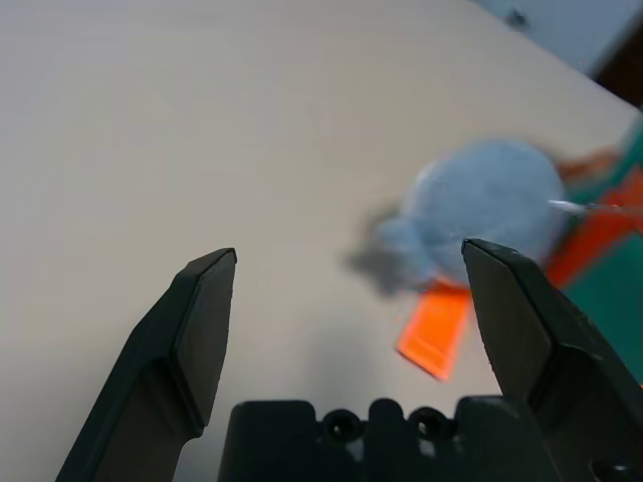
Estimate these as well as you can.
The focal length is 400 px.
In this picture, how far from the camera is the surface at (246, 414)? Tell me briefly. It's about 65 mm away.
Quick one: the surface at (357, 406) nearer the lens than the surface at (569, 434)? No.
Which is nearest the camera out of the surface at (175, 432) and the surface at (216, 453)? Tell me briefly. The surface at (175, 432) is closest.
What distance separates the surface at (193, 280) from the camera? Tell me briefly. Depth: 97 mm.
